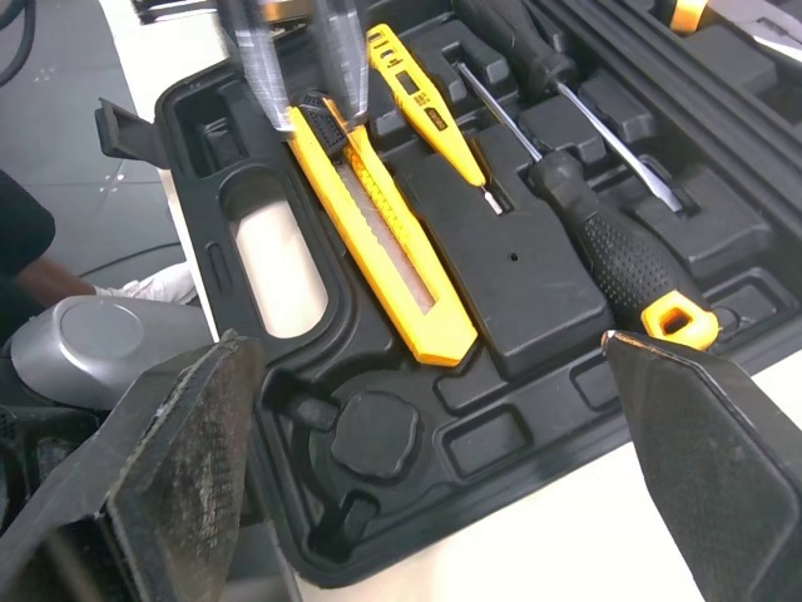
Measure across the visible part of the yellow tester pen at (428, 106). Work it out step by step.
True span ≈ 1.7 cm
Endpoints: (409, 121), (441, 97)
Apparent span = √((441 − 409)² + (121 − 97)²) = 40 px
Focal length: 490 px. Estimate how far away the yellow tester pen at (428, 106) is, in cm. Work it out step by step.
Distance = focal length × true span ÷ apparent span = 490 × 1.7 ÷ 40 = 20.8 cm
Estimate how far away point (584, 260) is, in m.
0.166
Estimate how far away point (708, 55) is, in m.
0.187
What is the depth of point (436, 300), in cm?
17.1
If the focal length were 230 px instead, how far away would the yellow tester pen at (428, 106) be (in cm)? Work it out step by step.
Distance = focal length × true span ÷ apparent span = 230 × 1.7 ÷ 40 = 9.8 cm
